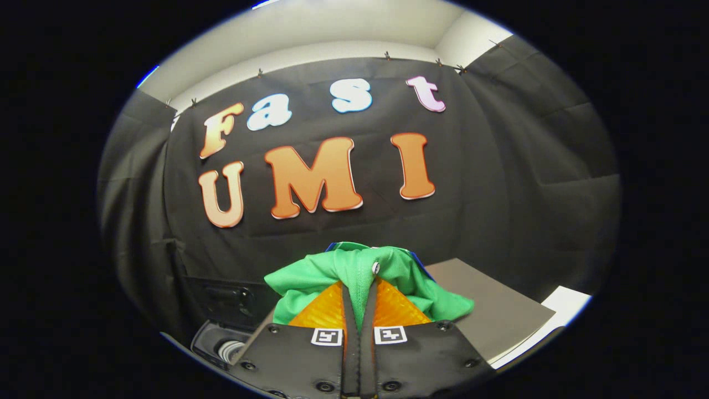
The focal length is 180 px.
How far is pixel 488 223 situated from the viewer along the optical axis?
723 mm

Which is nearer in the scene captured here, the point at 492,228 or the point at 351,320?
the point at 351,320

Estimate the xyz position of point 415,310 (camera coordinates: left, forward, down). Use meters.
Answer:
(-0.033, 0.086, 0.069)

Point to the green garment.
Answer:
(360, 271)

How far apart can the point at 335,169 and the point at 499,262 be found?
3.276ft

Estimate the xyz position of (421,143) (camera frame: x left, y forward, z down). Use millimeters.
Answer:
(-265, 710, -316)

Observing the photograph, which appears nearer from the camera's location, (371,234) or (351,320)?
(351,320)

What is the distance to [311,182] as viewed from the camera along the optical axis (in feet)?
2.240

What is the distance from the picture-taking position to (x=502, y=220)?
722 millimetres

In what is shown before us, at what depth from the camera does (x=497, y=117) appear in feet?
2.173

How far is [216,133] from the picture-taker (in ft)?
2.220

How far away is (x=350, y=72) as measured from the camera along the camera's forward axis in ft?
2.336

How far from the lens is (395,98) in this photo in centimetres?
70.7

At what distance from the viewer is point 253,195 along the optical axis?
682 mm

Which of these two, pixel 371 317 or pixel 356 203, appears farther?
pixel 356 203

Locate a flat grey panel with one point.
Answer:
(487, 305)

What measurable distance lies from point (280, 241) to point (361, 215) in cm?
36.4

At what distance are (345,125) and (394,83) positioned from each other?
1.346 ft

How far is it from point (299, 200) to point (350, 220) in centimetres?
22.4
